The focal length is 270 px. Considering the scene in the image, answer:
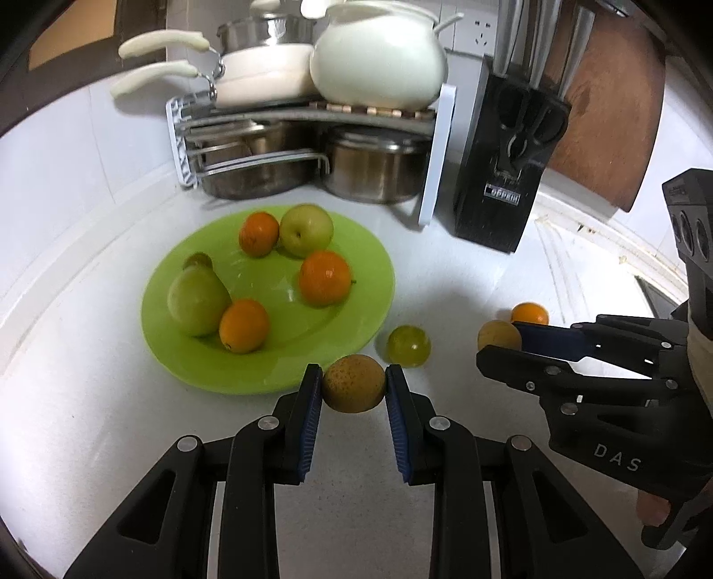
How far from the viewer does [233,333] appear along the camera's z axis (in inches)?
6.33

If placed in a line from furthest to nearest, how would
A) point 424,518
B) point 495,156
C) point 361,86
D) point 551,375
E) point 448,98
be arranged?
point 495,156 > point 361,86 > point 448,98 > point 424,518 > point 551,375

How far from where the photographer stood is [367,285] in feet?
0.716

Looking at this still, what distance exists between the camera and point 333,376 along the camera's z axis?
109mm

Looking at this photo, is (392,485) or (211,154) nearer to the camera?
(392,485)

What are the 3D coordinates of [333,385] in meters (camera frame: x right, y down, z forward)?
(-0.008, 0.033, 0.108)

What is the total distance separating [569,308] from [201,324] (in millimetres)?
350

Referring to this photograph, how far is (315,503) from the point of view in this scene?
4.74 inches

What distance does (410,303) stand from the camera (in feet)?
0.750

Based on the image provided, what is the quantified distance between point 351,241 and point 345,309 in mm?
85

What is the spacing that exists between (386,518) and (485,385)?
11.5 cm

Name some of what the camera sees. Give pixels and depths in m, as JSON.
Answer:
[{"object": "brownish round fruit", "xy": [353, 389], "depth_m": 0.106}]

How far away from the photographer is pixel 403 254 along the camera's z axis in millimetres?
276

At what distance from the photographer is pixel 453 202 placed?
348 mm

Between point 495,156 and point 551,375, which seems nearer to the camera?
point 551,375

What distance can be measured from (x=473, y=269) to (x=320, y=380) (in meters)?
0.220

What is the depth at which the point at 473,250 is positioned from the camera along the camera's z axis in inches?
11.51

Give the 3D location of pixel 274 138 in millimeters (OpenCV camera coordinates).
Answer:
(-101, -209, 295)
